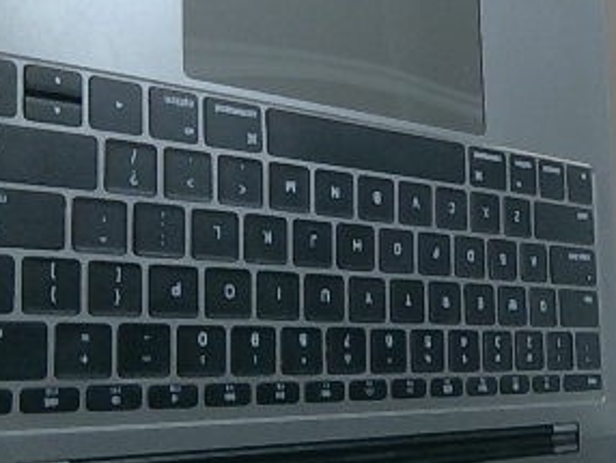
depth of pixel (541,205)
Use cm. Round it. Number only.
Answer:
42
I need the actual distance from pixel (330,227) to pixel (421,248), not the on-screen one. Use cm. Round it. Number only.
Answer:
4
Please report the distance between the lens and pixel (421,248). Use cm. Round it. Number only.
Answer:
38
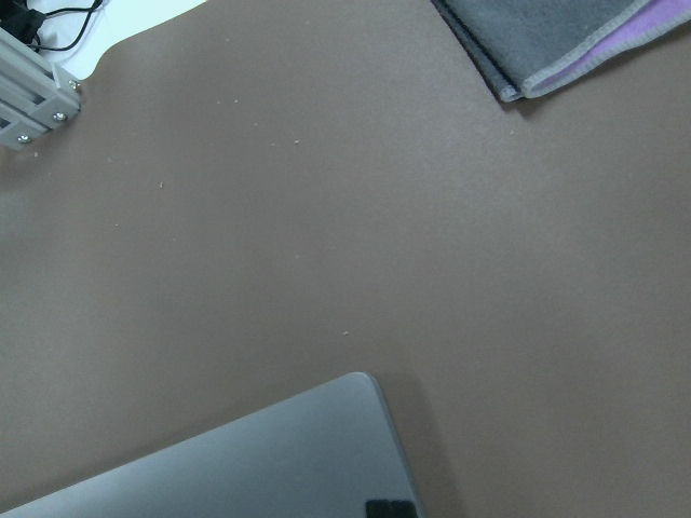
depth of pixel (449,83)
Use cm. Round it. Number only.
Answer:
29
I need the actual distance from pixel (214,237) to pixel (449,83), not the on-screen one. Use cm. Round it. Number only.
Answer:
17
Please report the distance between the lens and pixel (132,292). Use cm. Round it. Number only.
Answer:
32
